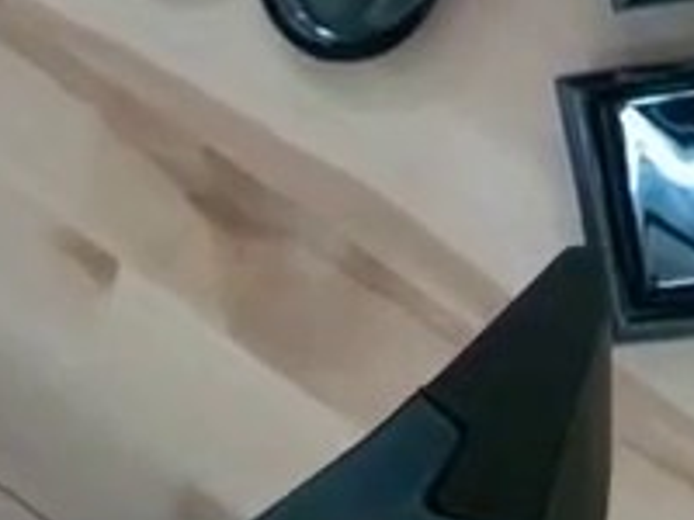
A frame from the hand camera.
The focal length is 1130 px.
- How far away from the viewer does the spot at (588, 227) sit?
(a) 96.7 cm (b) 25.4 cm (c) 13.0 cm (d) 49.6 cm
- (b)
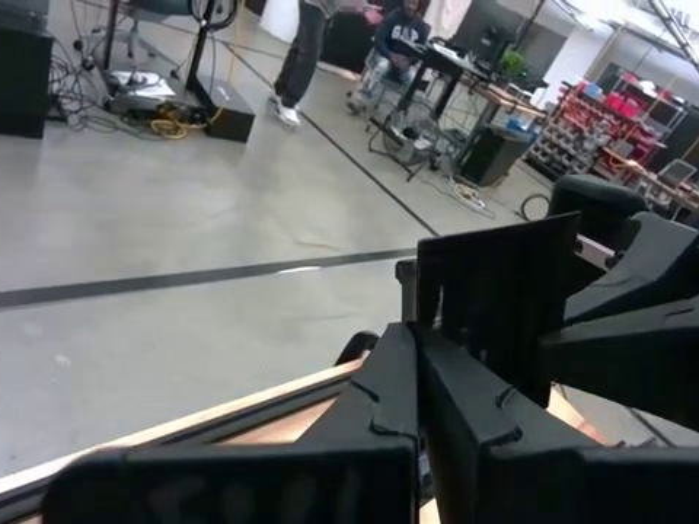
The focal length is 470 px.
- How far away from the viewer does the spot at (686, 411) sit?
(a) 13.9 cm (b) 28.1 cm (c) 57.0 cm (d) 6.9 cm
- (a)
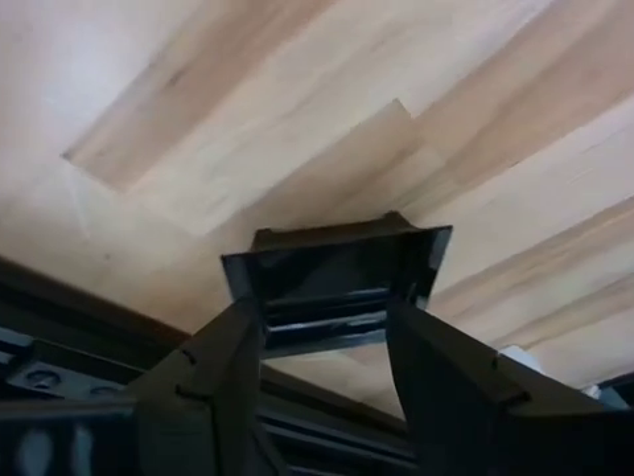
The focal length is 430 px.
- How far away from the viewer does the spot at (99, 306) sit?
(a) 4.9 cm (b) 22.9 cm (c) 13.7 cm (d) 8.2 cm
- (c)
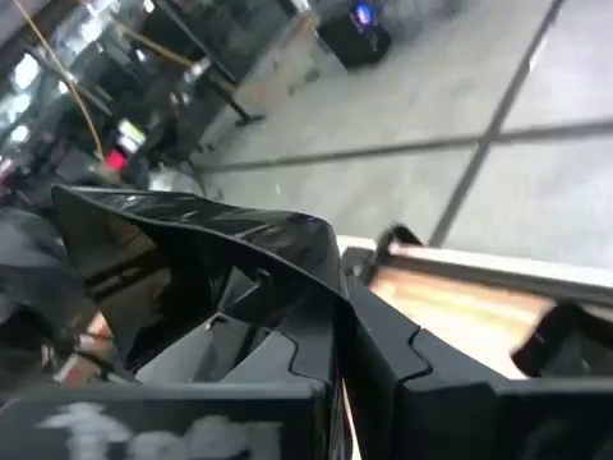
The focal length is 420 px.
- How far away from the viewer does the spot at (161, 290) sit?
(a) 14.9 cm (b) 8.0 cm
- (a)
